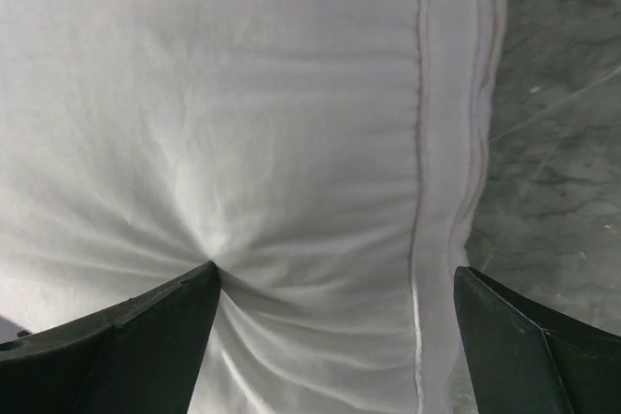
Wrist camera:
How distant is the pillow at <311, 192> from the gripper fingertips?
3 cm.
